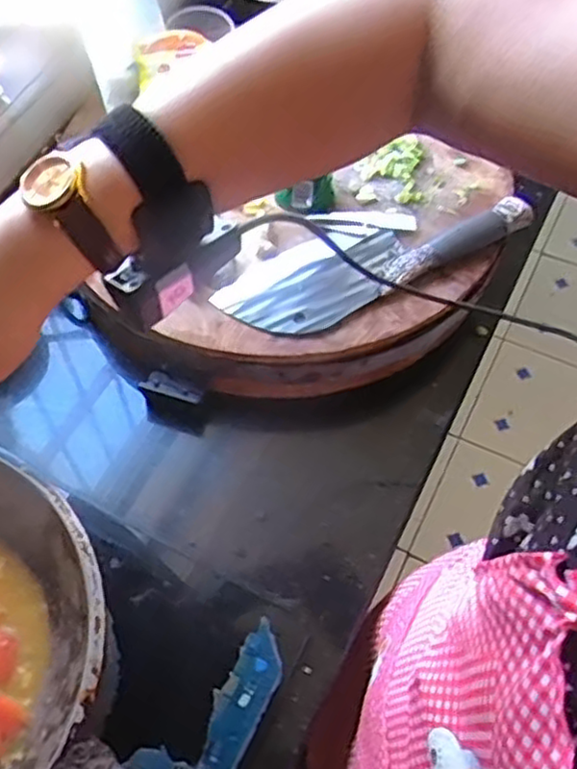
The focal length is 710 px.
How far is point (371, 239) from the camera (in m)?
0.672
